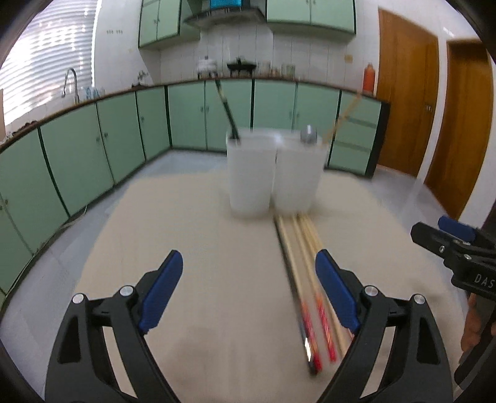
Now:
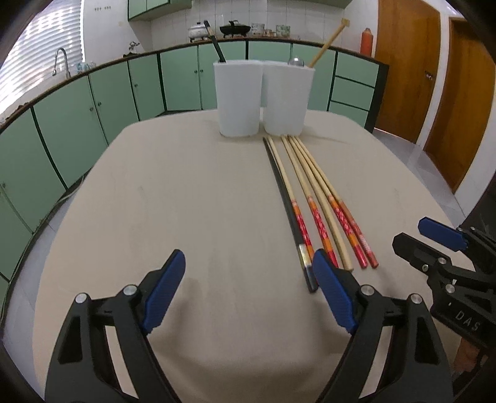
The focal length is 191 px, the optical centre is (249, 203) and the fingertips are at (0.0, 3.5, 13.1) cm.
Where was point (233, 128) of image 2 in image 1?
[244, 204]
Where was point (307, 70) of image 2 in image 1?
[320, 153]
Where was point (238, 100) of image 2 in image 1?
[249, 183]
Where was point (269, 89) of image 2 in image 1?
[281, 169]
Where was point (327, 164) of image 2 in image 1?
[334, 243]
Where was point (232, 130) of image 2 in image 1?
[243, 205]
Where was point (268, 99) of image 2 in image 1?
[280, 177]
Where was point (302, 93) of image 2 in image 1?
[313, 175]
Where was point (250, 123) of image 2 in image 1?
[261, 201]
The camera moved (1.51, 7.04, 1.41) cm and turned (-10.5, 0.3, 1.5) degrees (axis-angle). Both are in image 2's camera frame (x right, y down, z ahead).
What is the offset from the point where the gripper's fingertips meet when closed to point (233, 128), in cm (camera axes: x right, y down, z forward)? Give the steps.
Same point in image 1: (244, 204)
Lens distortion: too large to triangulate
Estimated depth ≈ 28.7 cm
Right of the camera ≈ -2.5 cm
Down from the camera ≈ -11.9 cm
Offset = (right, down, depth) - fingertips = (-2.5, -11.9, 28.7) - (0.0, 3.5, 13.1) = (-2.5, -15.4, 15.6) cm
Between the fingers? no
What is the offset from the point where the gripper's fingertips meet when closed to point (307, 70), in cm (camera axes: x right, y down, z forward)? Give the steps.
Same point in image 1: (320, 153)
Lens distortion: too large to triangulate
Estimated depth ≈ 21.7 cm
Right of the camera ≈ 8.4 cm
Down from the camera ≈ -19.2 cm
Offset = (right, down, depth) - fingertips = (8.4, -19.2, 21.7) - (0.0, 3.5, 13.1) = (8.4, -22.7, 8.6) cm
Between the fingers? no
